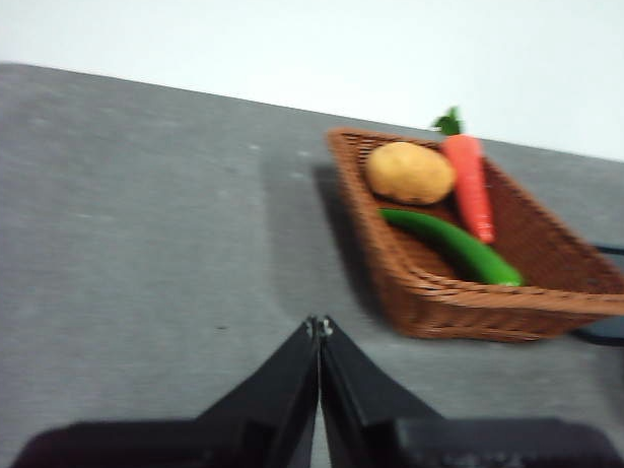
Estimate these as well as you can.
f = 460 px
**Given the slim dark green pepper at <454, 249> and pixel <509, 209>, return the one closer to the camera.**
slim dark green pepper at <454, 249>

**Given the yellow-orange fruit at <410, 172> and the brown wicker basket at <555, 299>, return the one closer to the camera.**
brown wicker basket

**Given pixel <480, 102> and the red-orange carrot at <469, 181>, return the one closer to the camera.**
red-orange carrot at <469, 181>

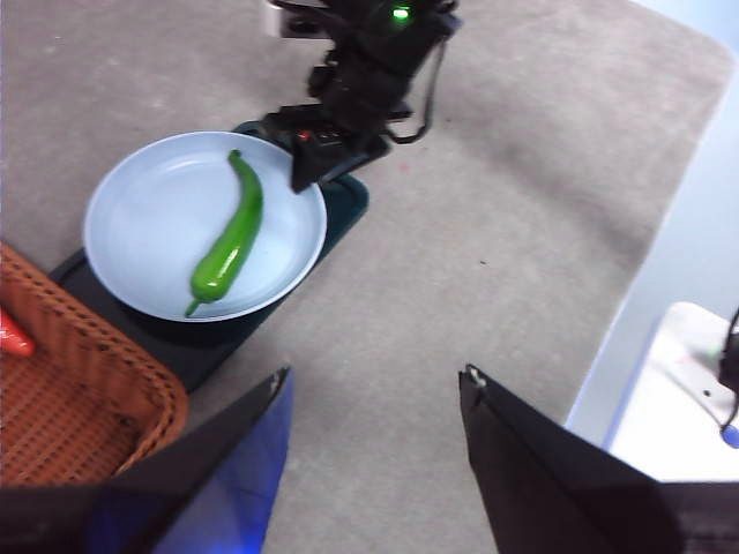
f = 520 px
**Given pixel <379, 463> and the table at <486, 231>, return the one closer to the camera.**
pixel <379, 463>

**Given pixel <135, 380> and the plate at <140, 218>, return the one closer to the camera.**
pixel <135, 380>

